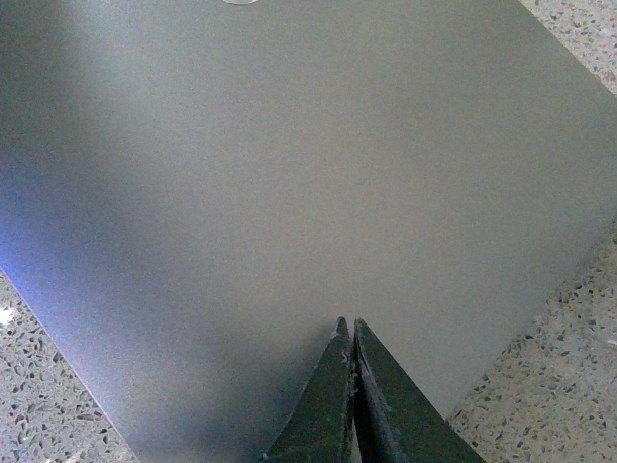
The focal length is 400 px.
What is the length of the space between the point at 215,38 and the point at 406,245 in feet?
0.31

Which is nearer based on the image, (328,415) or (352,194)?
(328,415)

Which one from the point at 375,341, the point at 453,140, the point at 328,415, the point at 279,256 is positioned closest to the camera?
the point at 328,415

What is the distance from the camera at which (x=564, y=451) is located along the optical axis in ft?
0.47

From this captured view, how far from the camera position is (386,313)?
12.0 centimetres

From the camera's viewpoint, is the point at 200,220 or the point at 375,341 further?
the point at 200,220

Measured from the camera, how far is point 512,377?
14.8 cm

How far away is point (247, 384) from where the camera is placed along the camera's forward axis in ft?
0.34

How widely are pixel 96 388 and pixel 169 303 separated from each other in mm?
40

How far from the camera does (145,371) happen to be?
0.11 meters

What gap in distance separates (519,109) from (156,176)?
0.14m

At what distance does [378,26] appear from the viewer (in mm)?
148

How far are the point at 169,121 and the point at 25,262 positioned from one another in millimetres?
63

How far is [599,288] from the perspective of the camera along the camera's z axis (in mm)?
158

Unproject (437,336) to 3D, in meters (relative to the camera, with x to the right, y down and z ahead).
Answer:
(0.042, 0.034, 0.131)

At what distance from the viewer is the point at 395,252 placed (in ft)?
0.40

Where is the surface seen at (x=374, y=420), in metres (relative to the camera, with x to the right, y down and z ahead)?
(0.012, 0.035, 0.073)

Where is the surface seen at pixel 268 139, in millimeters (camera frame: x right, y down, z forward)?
(-13, -29, 127)

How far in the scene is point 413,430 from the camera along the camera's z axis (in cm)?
6.4

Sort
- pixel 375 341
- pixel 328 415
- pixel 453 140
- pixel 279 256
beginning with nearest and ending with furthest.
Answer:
1. pixel 328 415
2. pixel 375 341
3. pixel 279 256
4. pixel 453 140

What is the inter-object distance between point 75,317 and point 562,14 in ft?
0.78

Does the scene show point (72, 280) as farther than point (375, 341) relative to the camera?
Yes

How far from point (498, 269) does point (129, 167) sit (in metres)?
0.13
